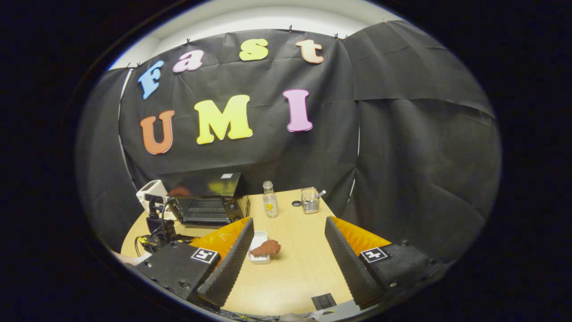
Distance of the spot at (x=288, y=218) from the lens, in millimeters? Answer in a sentence.
=> From where the picture was taken, the spot at (x=288, y=218) is about 604 millimetres away.
Verify: the spot at (x=351, y=103) has smaller depth from the camera than the spot at (x=194, y=230).
=> no
How far into the scene is the spot at (x=216, y=202), counting from the camera, in millimeters? Answer in a sentence.
=> Seen from the camera, the spot at (x=216, y=202) lies at a depth of 584 millimetres.
Quick one: the spot at (x=241, y=154) nearer the lens than the spot at (x=392, y=135)?
=> no
How far is the spot at (x=266, y=250) from the spot at (x=288, y=218), in millimeters? Answer in a sentence.
=> In the real scene, the spot at (x=266, y=250) and the spot at (x=288, y=218) are separated by 243 millimetres, point to point.
